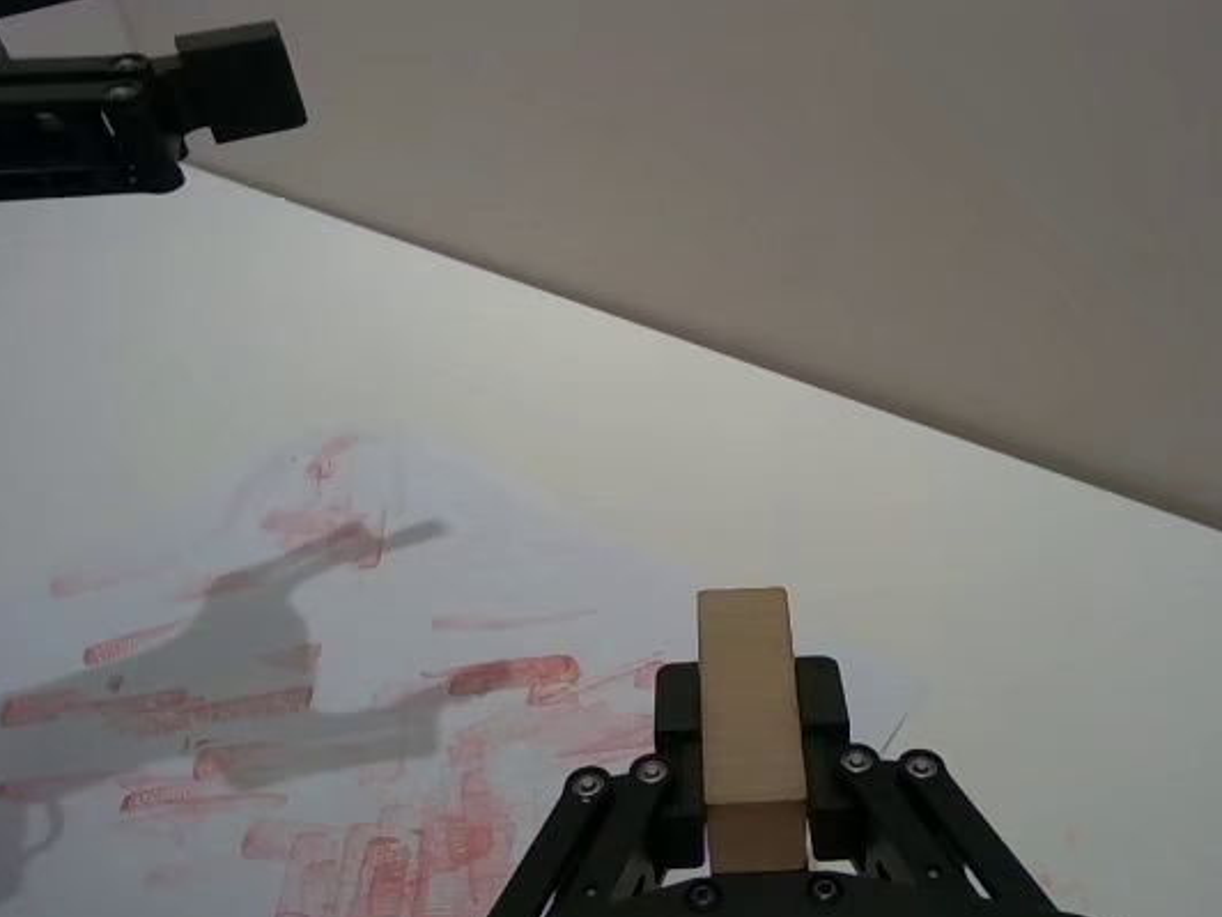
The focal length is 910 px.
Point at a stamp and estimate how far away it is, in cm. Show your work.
Location: (745, 697)
Edges: (702, 732), (803, 727)
Span in the image = sqrt((803 - 702)^2 + (732 - 727)^2) = 101 px
Physical span ≈ 1.7 cm
Depth = focal length * physical span / span in the image = 910 * 1.7 / 101 = 15.3 cm
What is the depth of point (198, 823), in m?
0.24
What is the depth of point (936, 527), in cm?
35.7
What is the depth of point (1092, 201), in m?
0.35
